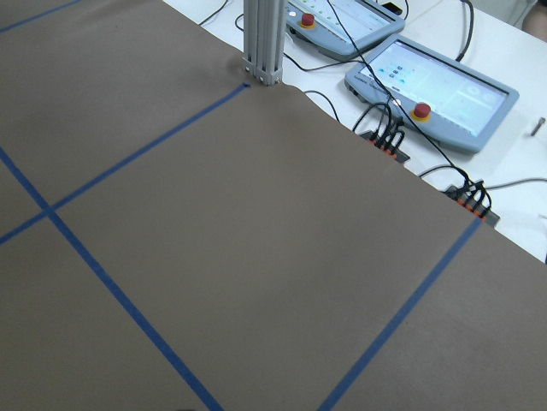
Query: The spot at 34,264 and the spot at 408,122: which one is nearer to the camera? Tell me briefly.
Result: The spot at 34,264, I think.
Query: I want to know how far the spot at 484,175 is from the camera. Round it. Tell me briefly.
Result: Approximately 71 cm.
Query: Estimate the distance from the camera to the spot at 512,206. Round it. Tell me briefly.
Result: About 68 cm.
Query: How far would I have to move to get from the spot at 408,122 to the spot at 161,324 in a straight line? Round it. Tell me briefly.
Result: Close to 56 cm.
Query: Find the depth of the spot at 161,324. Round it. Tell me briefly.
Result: Somewhere near 43 cm.
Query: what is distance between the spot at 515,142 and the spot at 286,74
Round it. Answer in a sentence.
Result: I get 47 cm.
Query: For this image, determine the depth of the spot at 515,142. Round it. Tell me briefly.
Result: Estimated at 76 cm.
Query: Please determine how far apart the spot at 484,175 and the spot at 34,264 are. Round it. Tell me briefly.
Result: 71 cm or so.
